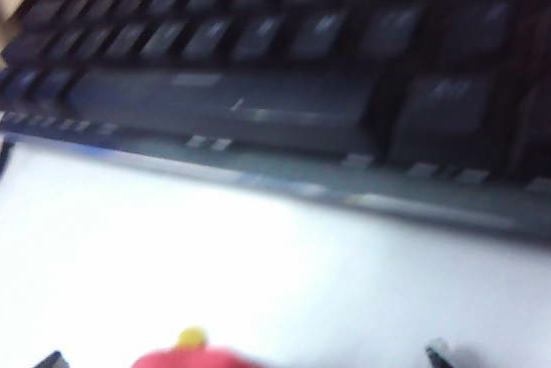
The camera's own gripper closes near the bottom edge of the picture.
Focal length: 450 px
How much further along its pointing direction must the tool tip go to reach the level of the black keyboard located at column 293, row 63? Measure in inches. Approximately 2.1 in.
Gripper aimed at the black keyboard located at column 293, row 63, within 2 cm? No.
